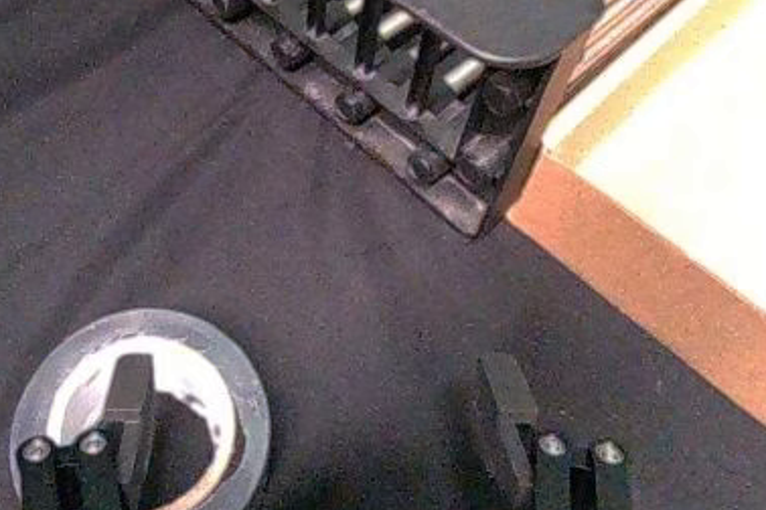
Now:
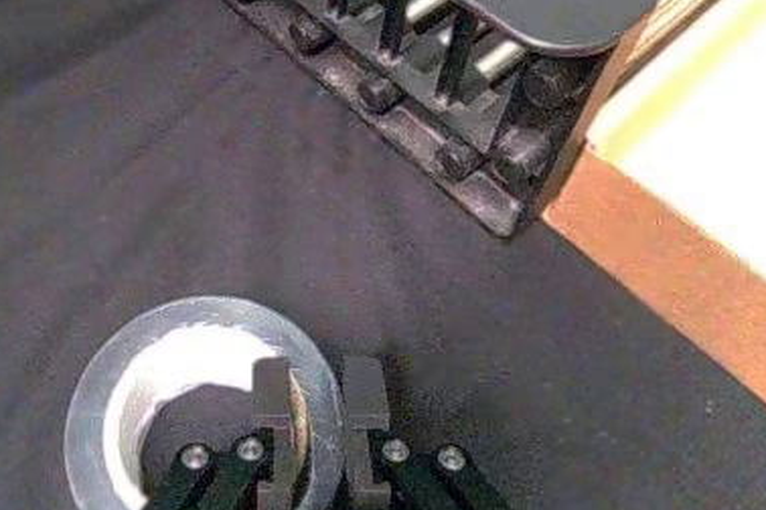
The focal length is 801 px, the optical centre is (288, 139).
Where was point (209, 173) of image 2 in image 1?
[198, 181]
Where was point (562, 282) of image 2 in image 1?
[525, 276]
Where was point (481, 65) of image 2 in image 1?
[448, 79]
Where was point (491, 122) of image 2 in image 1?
[457, 130]
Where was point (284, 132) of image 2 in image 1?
[268, 142]
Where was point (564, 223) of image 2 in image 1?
[525, 221]
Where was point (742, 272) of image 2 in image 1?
[683, 262]
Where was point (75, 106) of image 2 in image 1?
[72, 120]
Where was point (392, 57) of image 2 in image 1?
[366, 72]
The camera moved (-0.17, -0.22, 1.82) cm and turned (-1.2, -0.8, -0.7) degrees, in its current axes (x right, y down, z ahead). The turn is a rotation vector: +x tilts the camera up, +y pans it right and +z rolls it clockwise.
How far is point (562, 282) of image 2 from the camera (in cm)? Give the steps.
In image 1: (525, 276)
Lens distortion: small
With the camera's turn undone = (525, 276) rotated by (1.2, 0.8, 0.7) degrees = (535, 262)
Parallax in x = 535 − 562 = -27 px
Pixels from centre = 535 − 288 = 247 px
Depth = (focal length × move right − pixels from centre × move ahead) ÷ parallax = (801 × (-0.17) − 247 × 1.82) ÷ (-27) = (-136.17 − 449.54) ÷ (-27) = -585.71 ÷ (-27) = 21.7 cm
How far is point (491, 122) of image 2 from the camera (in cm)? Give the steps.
In image 1: (457, 130)
Lens distortion: small
With the camera's turn undone = (457, 130) rotated by (1.2, 0.8, 0.7) degrees = (469, 115)
Parallax in x = 469 − 491 = -22 px
Pixels from centre = 469 − 288 = 181 px
Depth = (focal length × move right − pixels from centre × move ahead) ÷ parallax = (801 × (-0.17) − 181 × 1.82) ÷ (-22) = (-136.17 − 329.42) ÷ (-22) = -465.59 ÷ (-22) = 21.2 cm
